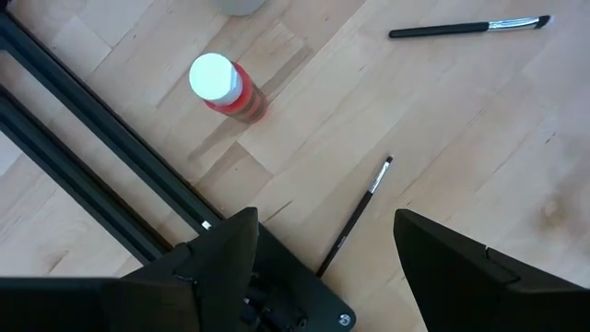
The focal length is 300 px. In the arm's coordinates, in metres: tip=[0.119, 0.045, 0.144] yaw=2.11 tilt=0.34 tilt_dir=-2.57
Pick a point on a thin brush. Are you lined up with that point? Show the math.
Thin brush: pixel (355, 217)
Going straight down, the gripper lands at: (312, 189)
Gap right in the image ~ 0.039 m
Gap up in the image ~ -0.024 m
Image right, in the arm's axes = (cos(yaw), sin(yaw)) = (cos(2.11), sin(2.11)) = (-0.513, 0.858)
Image up, in the arm's axes = (-sin(yaw), cos(yaw)) = (-0.858, -0.513)
Move = gap right * image right + gap up * image up = 0.039 * (-0.513, 0.858) + (-0.024) * (-0.858, -0.513) = (0.001, 0.046) m
New position = tip + move = (0.119, 0.045) + (0.001, 0.046) = (0.120, 0.091) m
Length of the move = sqrt(0.001**2 + 0.046**2) = 0.046 m
Lined up (within 0.02 m)? 0.046 >= 0.02, so no
